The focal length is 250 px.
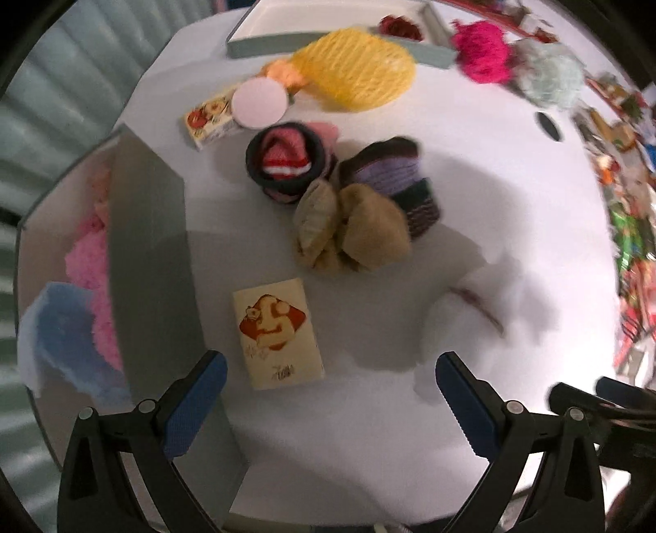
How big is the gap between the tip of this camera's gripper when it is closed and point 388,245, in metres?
0.064

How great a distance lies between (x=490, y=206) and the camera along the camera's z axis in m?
0.199

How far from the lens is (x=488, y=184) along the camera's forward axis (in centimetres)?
20.2

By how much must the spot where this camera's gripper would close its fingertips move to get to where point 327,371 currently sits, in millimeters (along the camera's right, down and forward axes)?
(-2, 35, 57)

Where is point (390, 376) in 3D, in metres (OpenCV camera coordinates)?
(0.048, 0.076, 0.186)

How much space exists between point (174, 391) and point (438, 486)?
0.253 metres

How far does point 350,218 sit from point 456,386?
0.104 metres

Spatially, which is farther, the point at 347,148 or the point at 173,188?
the point at 347,148

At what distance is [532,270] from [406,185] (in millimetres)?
166

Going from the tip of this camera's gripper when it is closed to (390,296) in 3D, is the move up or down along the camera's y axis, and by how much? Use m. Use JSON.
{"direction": "up", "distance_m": 0.022}

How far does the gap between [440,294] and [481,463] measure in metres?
0.190

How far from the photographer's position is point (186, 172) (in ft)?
0.672

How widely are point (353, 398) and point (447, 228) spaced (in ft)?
0.527

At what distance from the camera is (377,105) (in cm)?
17.0

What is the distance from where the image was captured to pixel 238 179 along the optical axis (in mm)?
203

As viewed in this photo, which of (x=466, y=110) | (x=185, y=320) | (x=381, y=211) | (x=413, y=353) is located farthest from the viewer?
(x=466, y=110)

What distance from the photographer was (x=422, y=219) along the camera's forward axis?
0.514 feet

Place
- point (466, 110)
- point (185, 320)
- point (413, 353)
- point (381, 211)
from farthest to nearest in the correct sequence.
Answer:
point (466, 110) → point (413, 353) → point (185, 320) → point (381, 211)

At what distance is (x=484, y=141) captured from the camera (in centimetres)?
20.7

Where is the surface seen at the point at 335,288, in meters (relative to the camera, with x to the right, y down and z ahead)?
(0.004, 0.006, 0.193)

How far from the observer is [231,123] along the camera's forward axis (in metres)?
0.192

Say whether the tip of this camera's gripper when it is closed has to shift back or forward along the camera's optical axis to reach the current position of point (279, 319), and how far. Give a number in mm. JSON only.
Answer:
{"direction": "forward", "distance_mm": 38}

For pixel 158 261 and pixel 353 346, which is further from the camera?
pixel 353 346

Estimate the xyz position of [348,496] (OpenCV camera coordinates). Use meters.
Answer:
(0.017, 0.202, 0.174)

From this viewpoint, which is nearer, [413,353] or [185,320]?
[185,320]

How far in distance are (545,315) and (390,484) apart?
22.6cm

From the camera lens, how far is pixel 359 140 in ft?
0.676
